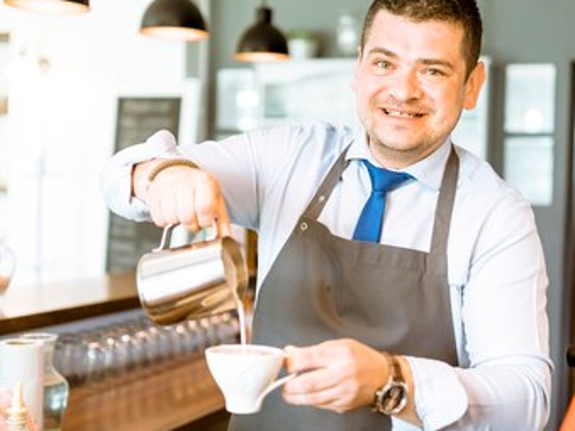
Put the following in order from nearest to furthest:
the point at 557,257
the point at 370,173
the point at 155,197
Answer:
the point at 155,197, the point at 370,173, the point at 557,257

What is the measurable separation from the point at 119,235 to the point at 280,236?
12.5 ft

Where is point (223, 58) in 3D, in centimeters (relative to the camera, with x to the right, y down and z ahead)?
(-38, -94, 572)

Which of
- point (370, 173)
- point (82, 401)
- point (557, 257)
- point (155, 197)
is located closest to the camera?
point (155, 197)

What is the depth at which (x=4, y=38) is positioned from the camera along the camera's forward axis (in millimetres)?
6139

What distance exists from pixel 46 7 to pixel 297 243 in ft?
7.61

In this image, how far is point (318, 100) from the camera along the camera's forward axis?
528 centimetres

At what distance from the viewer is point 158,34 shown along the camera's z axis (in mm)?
4490

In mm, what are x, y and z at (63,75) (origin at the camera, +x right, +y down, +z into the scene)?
(-1363, -853, 5871)

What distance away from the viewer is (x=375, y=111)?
179 cm

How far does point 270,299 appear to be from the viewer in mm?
1942

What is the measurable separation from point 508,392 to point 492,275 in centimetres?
28

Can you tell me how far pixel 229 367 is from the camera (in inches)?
46.4

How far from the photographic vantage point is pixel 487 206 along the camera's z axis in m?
1.82

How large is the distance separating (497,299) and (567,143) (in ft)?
11.5

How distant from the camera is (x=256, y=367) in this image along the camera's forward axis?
118 centimetres

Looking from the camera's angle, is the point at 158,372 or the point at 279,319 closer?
the point at 279,319

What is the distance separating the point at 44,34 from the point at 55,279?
1.49 metres

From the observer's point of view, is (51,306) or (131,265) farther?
(131,265)

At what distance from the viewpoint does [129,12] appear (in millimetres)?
5657

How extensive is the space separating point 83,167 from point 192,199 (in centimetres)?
453

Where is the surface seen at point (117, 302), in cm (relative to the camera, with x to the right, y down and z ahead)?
(-63, 32, 353)
